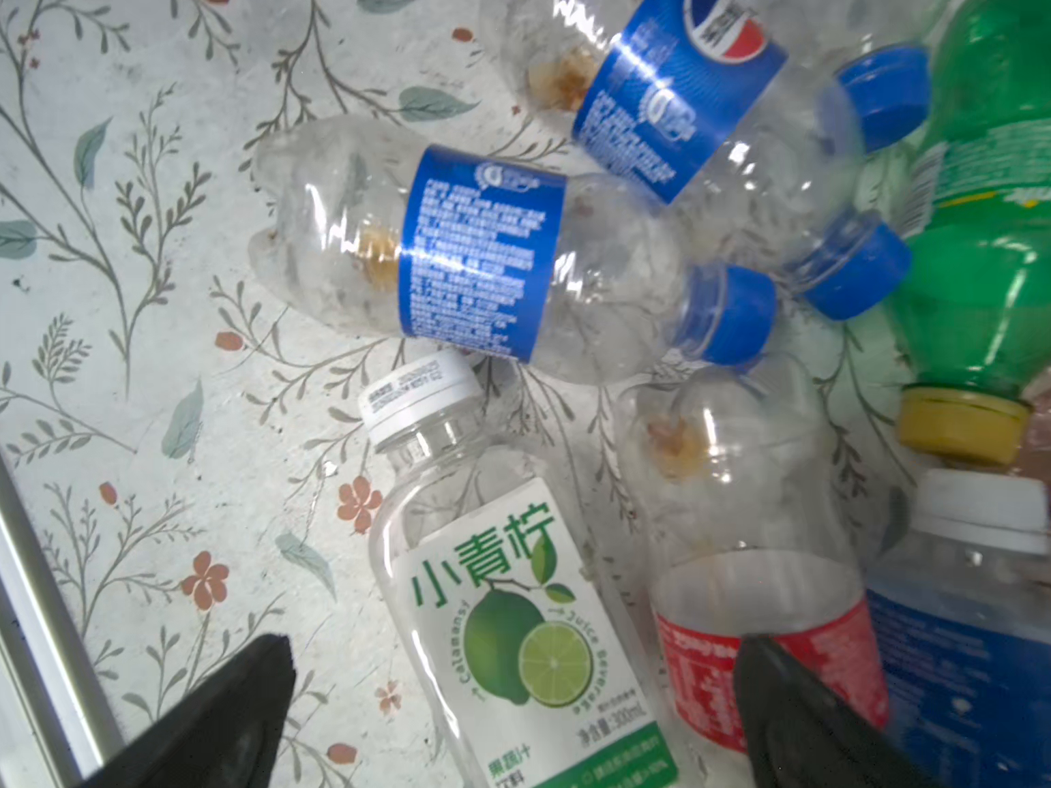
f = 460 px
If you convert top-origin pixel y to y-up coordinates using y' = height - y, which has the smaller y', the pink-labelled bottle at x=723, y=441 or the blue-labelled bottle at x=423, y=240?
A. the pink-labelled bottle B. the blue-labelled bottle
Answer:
A.
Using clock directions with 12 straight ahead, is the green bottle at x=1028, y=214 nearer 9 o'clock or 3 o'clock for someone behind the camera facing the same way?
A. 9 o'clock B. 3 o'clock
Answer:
B.
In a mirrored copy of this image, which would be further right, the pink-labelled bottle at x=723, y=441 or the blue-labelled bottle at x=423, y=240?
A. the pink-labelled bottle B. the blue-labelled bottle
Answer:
B.
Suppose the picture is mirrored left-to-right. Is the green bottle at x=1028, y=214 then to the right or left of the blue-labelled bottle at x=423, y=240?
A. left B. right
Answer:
A.
